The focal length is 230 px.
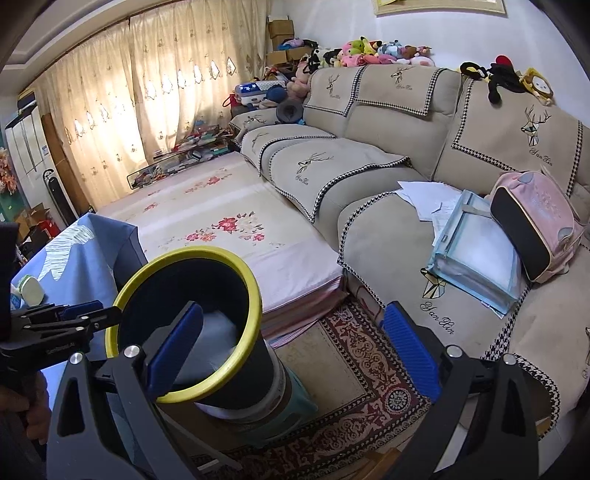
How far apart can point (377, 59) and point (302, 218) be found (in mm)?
1214

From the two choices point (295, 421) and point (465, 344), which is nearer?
point (465, 344)

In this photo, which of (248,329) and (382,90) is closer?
(248,329)

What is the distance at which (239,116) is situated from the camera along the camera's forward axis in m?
1.862

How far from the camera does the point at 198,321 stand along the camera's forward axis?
10.4 centimetres

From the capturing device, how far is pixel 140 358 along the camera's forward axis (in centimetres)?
6.1

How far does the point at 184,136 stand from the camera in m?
2.300

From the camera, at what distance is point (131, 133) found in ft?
6.456

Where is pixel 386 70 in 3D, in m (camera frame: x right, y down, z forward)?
(0.557, -1.016, 0.980)

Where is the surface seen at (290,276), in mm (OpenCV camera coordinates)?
(-9, 137, 882)

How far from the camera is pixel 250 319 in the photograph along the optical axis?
225 millimetres

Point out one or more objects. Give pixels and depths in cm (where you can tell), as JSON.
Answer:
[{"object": "patterned rug", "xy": [361, 388], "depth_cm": 67.8}, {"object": "pink backpack", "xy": [535, 222]}, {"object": "white foam", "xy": [218, 329]}, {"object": "small white-green container", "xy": [31, 290]}, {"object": "beige sofa", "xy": [369, 155], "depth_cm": 98.6}, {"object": "bin", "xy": [251, 295], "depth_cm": 24.9}]

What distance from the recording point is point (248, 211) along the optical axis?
1.299 metres

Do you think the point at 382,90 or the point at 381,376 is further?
the point at 382,90

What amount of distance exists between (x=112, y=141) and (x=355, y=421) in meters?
3.266

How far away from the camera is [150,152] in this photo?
7.362ft

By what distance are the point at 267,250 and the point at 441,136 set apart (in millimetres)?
1003

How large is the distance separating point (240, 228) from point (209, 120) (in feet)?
6.445
